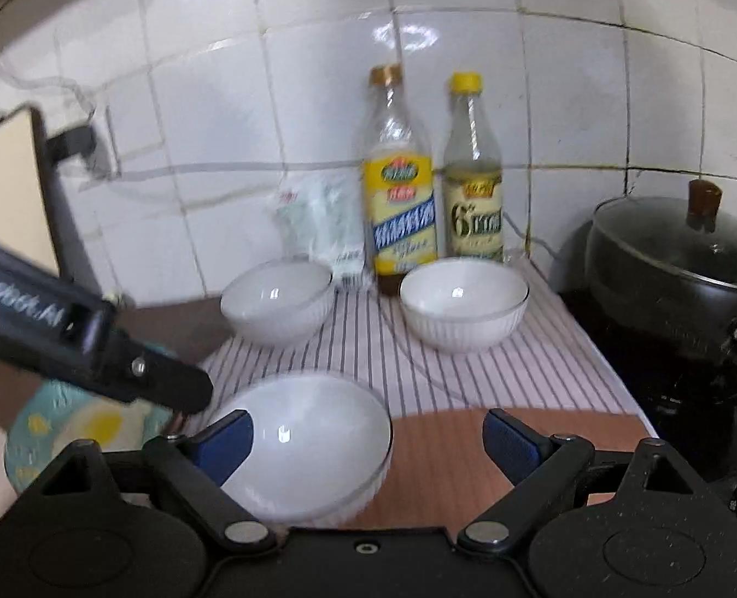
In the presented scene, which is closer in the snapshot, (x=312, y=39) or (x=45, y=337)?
(x=45, y=337)

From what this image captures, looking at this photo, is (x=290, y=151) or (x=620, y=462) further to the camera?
(x=290, y=151)

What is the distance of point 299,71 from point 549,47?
307 millimetres

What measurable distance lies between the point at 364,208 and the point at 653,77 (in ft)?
1.499

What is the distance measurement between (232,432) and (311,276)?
0.335 m

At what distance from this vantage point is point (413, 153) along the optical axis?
0.413 metres

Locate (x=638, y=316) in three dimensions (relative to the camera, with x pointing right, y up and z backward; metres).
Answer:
(0.249, -0.012, -0.315)

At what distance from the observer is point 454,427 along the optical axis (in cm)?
29.4

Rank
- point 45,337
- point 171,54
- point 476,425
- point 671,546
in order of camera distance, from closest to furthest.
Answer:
point 671,546, point 45,337, point 476,425, point 171,54

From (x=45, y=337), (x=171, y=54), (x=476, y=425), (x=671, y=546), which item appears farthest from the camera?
(x=171, y=54)

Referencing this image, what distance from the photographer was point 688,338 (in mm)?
277

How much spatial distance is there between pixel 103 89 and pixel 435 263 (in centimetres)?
49.3

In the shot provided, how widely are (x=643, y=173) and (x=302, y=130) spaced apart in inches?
18.64

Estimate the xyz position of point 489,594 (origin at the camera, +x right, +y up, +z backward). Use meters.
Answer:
(0.016, -0.039, -0.042)

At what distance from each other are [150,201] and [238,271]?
16.3 centimetres

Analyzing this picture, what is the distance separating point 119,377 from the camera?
0.116m

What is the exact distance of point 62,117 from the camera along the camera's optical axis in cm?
41.8

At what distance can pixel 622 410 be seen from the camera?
27.5cm

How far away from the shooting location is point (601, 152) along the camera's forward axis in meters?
0.458

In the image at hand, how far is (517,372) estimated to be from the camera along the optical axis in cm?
33.9

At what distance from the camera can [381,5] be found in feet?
1.251

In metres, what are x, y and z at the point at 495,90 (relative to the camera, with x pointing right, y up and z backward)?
(0.152, 0.255, -0.429)

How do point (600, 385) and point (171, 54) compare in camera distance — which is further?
point (171, 54)
